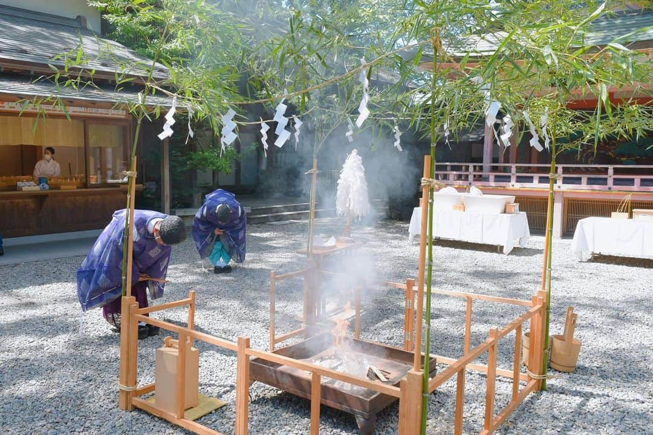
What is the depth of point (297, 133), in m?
3.03
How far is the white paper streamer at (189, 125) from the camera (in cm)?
284.6
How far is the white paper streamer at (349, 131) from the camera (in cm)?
327.0
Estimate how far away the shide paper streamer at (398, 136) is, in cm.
302.5
